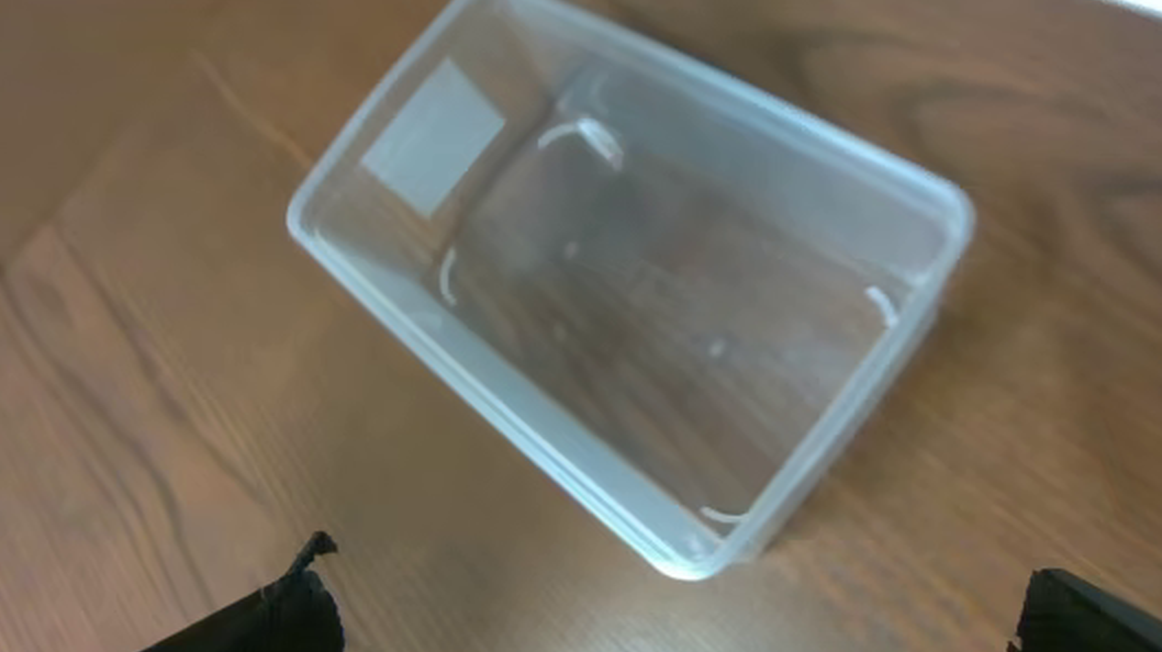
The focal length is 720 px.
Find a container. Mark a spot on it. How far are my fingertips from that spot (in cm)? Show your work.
Where the fingertips would meet: at (670, 631), depth ≈ 9.5 cm
Container: at (651, 260), depth ≈ 42.4 cm
Forward = object depth - fingertip depth = 42.4 - 9.5 = 32.9 cm
Right of the fingertips ≈ -1.2 cm
Down from the fingertips ≈ -10.0 cm
Straight-line distance = √(forward² + right² + down²) = √(32.9² + (-1.2)² + (-10.0)²) = 34.4 cm
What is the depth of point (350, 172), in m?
0.396
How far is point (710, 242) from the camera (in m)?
0.414
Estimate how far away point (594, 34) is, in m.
0.373
